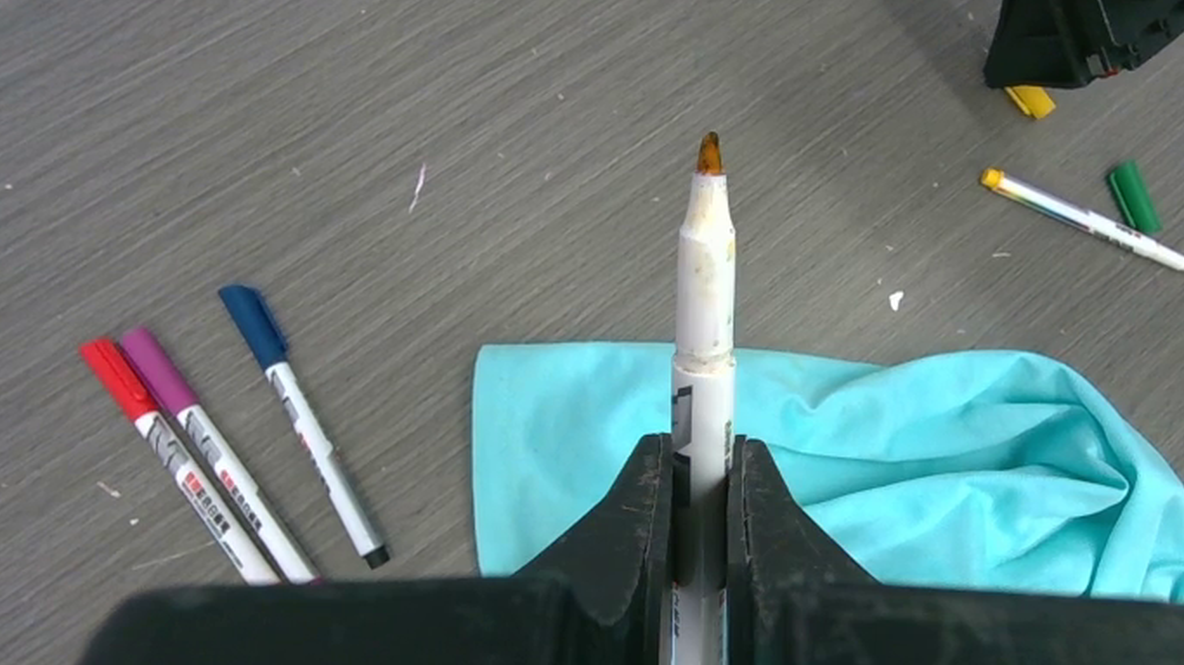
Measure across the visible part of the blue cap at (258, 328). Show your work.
Real size ≈ 4.0 cm
Opposite edges: (233, 284), (277, 362)
Size in the image = √((277 − 233)² + (362 − 284)²) = 90 px
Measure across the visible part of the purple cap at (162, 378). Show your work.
Real size ≈ 4.2 cm
Opposite edges: (128, 331), (184, 408)
Size in the image = √((184 − 128)² + (408 − 331)²) = 95 px
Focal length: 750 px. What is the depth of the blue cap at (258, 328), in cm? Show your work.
Distance = focal length × real size ÷ size in the image = 750 × 4.0 ÷ 90 = 33.3 cm
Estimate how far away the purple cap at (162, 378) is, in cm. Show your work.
Distance = focal length × real size ÷ size in the image = 750 × 4.2 ÷ 95 = 33.2 cm
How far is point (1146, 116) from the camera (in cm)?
41.8
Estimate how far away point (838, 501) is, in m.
0.337
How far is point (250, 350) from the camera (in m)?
0.335
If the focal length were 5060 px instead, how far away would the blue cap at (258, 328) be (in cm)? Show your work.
Distance = focal length × real size ÷ size in the image = 5060 × 4.0 ÷ 90 = 224.9 cm
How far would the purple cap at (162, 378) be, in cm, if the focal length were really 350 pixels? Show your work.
Distance = focal length × real size ÷ size in the image = 350 × 4.2 ÷ 95 = 15.5 cm
